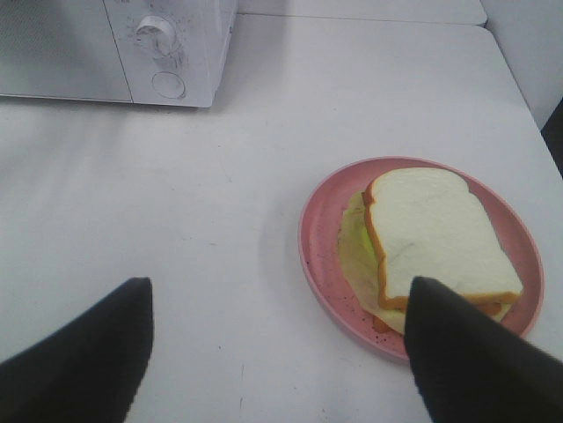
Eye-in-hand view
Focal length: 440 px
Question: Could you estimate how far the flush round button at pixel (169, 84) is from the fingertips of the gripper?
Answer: 16.6 inches

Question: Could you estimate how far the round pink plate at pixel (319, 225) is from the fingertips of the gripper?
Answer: 11.9 inches

